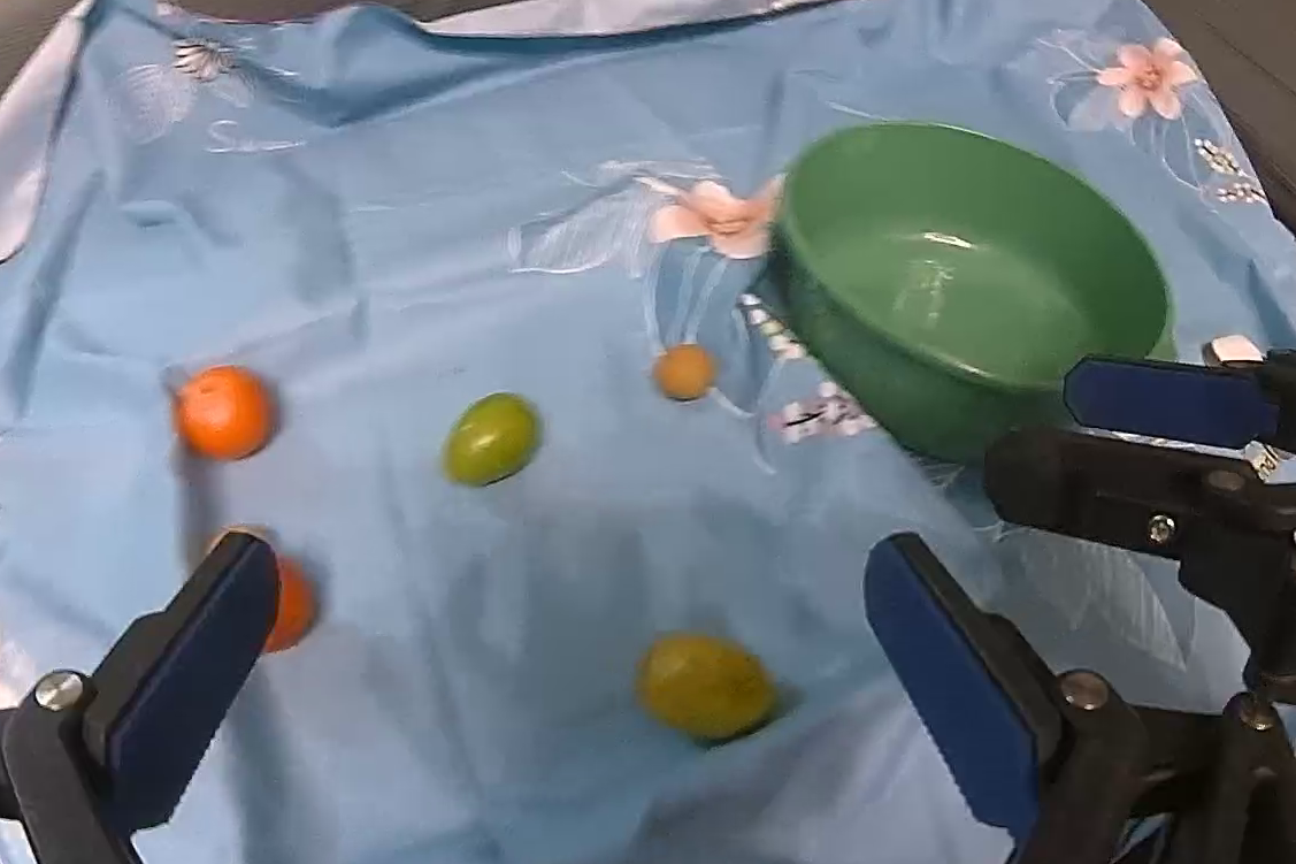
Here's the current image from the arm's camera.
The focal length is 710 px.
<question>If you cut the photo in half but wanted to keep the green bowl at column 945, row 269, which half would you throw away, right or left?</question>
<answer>left</answer>
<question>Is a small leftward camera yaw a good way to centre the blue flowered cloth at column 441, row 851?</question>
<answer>yes</answer>
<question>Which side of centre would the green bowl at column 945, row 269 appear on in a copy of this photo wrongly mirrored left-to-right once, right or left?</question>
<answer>left</answer>
